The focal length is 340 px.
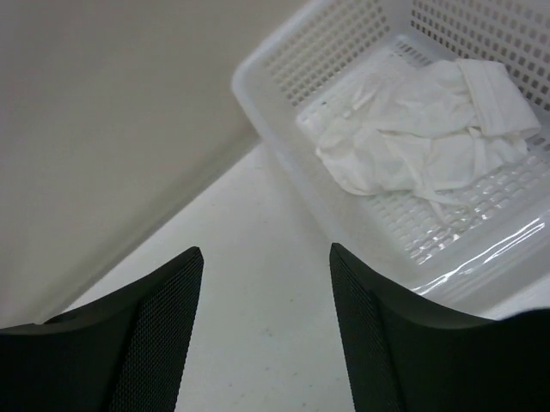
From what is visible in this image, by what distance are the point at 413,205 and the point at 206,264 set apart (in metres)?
0.284

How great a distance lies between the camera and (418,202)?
1.201ft

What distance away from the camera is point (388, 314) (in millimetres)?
75

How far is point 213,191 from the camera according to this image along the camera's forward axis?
0.526 meters

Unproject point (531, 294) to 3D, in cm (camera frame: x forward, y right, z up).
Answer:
(29.1, 22.3, -7.5)

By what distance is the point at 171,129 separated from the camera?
17.76 inches

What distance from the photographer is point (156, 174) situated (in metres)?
0.498

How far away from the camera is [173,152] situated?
1.580 feet

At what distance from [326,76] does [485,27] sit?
7.28 inches

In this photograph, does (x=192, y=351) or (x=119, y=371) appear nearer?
(x=119, y=371)

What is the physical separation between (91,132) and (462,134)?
430 millimetres

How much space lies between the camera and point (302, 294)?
1.292 feet

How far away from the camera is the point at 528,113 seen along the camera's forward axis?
329mm

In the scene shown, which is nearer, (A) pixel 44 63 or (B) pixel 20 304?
(A) pixel 44 63

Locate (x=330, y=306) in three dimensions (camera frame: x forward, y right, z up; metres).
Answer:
(0.372, 0.059, -0.108)

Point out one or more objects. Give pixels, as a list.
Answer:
- white plastic mesh basket [284,94]

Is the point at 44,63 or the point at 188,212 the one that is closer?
the point at 44,63

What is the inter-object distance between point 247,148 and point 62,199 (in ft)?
0.886
